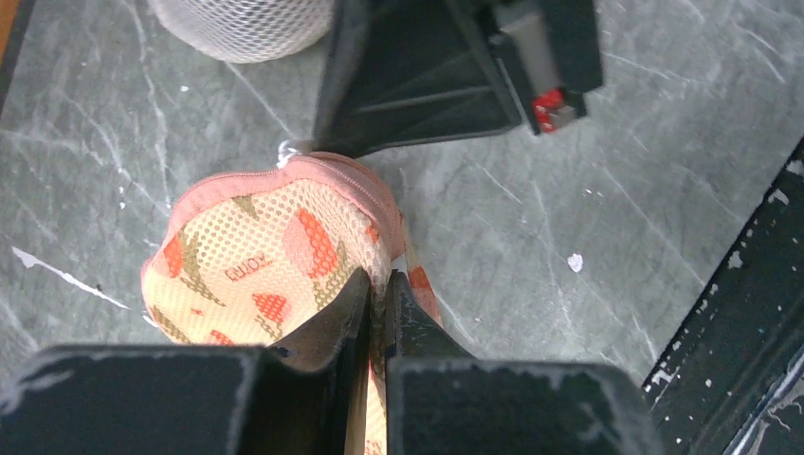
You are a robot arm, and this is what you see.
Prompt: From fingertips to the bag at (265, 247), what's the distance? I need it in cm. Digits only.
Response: 5.1

